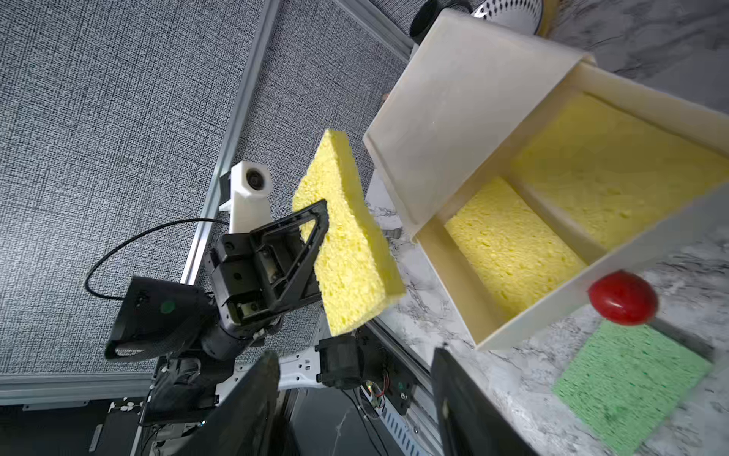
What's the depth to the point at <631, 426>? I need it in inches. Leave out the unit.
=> 9.7
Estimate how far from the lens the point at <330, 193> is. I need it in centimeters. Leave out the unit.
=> 18.2
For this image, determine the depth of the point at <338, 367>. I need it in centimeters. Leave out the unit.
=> 45.7
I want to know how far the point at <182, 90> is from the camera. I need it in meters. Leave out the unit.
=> 0.567
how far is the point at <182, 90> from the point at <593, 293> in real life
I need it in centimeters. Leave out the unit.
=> 74.1
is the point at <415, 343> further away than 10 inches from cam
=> yep
